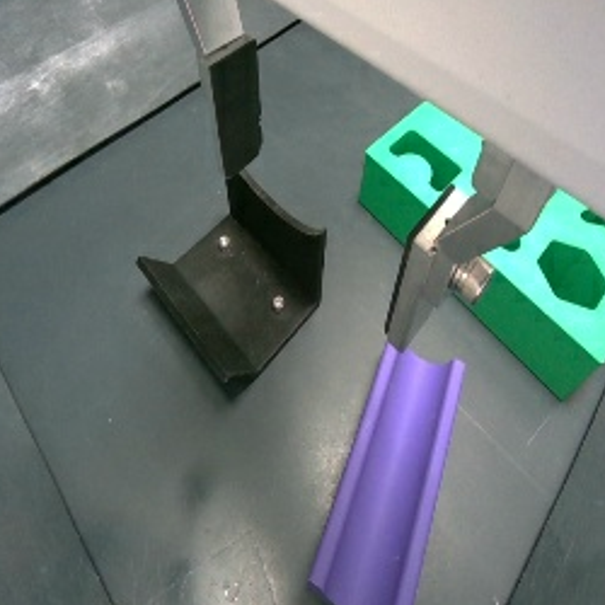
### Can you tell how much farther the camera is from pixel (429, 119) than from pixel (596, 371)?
6.6 cm

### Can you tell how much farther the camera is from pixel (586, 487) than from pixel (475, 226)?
16.3 cm

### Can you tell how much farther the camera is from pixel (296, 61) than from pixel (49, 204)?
12.6 cm

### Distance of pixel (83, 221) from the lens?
38.0 cm

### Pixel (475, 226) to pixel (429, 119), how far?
32.4 cm

